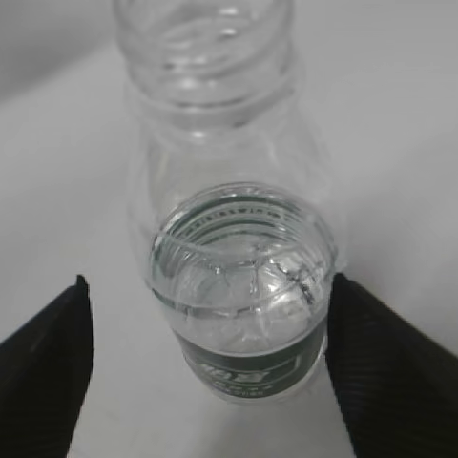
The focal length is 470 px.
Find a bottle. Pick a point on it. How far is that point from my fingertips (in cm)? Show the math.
Where the fingertips would meet: pixel (209, 309), depth ≈ 12.1 cm
Bottle: pixel (215, 105), depth ≈ 31.2 cm
Forward = object depth - fingertip depth = 31.2 - 12.1 = 19.1 cm
Right of the fingertips ≈ 0.2 cm
Down from the fingertips ≈ -9.6 cm
Total distance = √(forward² + right² + down²) = √(19.1² + 0.2² + (-9.6)²) = 21.4 cm
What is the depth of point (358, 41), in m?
0.334
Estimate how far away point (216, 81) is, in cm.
32.6
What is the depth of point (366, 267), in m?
0.235
